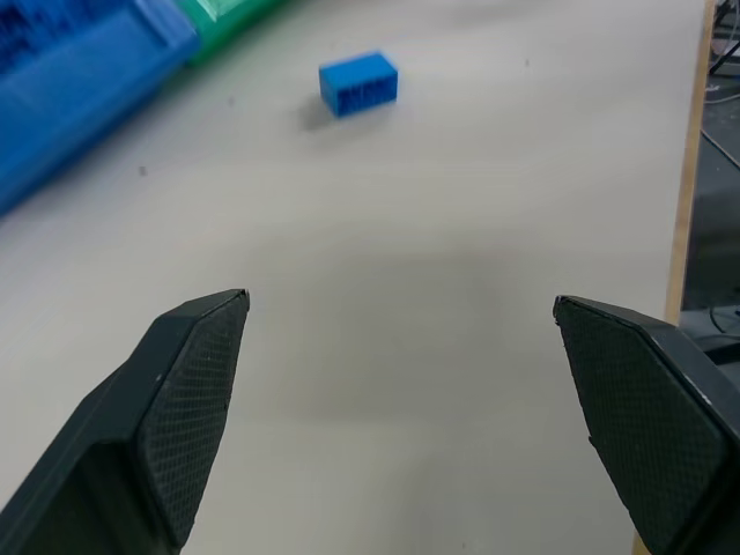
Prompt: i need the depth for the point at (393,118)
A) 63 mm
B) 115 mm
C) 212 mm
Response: C)

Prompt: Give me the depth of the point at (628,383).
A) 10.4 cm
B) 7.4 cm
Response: B)

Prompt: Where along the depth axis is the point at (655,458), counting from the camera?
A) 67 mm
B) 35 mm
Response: A)

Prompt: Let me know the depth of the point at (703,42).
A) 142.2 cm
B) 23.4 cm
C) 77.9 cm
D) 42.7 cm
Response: B)

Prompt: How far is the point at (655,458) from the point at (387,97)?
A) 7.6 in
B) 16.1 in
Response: A)

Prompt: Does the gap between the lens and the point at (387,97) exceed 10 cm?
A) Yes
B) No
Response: A)

